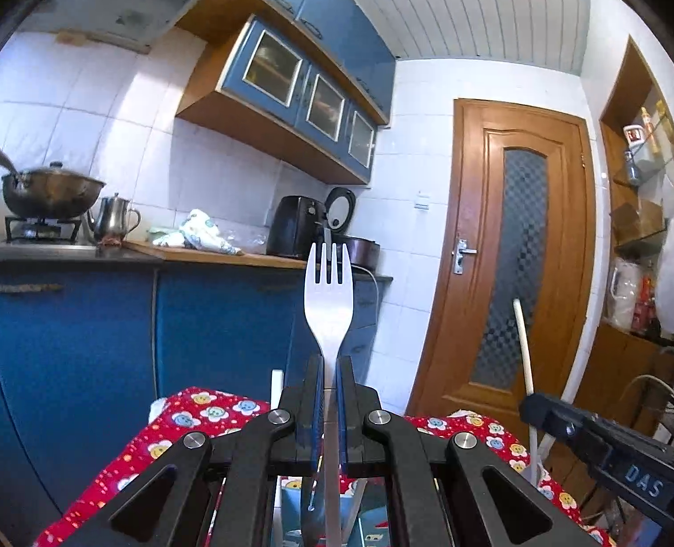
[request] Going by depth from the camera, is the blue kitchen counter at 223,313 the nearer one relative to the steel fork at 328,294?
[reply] no
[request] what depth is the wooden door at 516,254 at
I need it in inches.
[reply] Looks like 46.4in.
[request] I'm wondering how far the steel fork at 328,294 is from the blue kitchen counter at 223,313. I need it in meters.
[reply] Best guess: 0.560m.
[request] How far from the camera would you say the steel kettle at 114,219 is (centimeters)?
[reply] It's 64.2cm away.
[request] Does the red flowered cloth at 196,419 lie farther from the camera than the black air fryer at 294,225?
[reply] no
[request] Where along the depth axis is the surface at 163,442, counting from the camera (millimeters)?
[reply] Estimated at 233mm.
